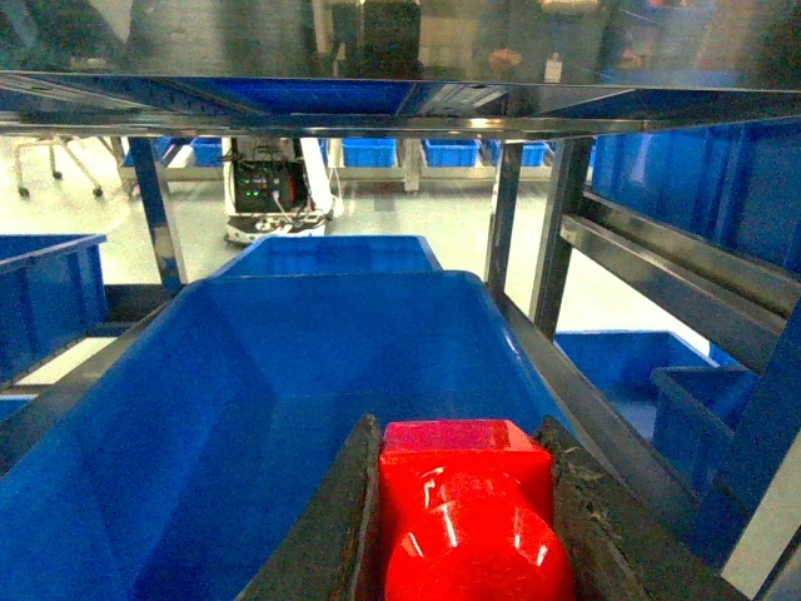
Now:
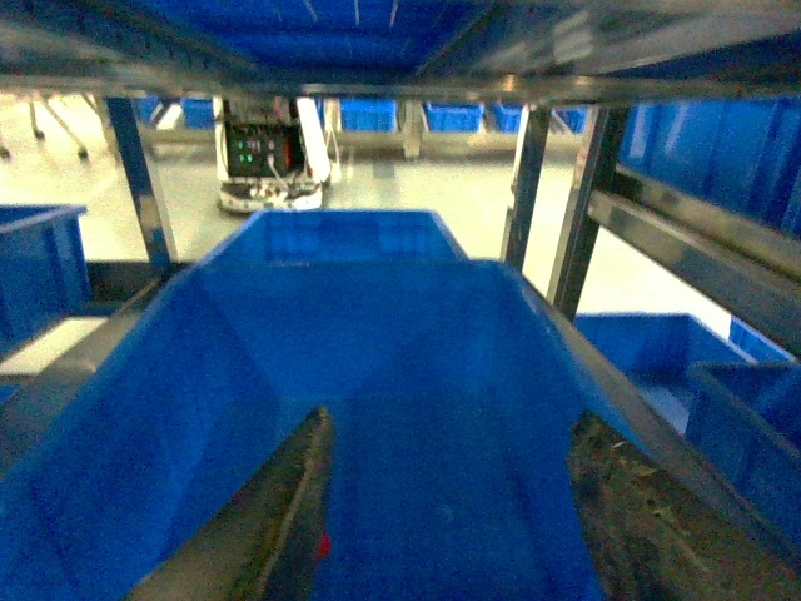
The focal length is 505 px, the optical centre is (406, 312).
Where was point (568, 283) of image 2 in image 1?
[547, 301]
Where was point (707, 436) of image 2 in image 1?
[669, 434]
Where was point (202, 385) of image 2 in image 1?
[206, 380]
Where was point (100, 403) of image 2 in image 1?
[124, 379]
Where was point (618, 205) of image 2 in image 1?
[588, 228]
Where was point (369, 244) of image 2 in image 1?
[363, 267]
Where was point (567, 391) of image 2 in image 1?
[508, 370]
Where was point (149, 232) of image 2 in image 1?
[162, 260]
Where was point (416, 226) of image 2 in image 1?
[404, 248]
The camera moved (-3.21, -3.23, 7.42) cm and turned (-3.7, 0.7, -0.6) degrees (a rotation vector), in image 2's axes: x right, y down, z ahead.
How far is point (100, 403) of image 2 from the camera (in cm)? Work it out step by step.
In image 1: (124, 379)
Lens distortion: small
Corrected for the turn = (124, 379) rotated by (3.7, -0.7, 0.6) degrees = (117, 343)
Parallax in y = 343 - 403 = -60 px
Pixels from centre = 343 - 312 = 31 px
Depth = (focal length × move down - pixels from centre × move ahead) / parallax = (505 × (-3.23) - 31 × 7.42) / (-60) = (-1631.15 - 230.02) / (-60) = -1861.17 / (-60) = 31.0 cm
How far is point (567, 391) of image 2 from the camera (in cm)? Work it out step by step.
In image 1: (508, 370)
Lens distortion: small
Corrected for the turn = (508, 370) rotated by (3.7, -0.7, 0.6) degrees = (501, 338)
Parallax in x = 501 - 567 = -66 px
Pixels from centre = 501 - 406 = 95 px
Depth = (focal length × move right - pixels from centre × move ahead) / parallax = (505 × (-3.21) - 95 × 7.42) / (-66) = (-1621.05 - 704.9) / (-66) = -2325.95 / (-66) = 35.2 cm
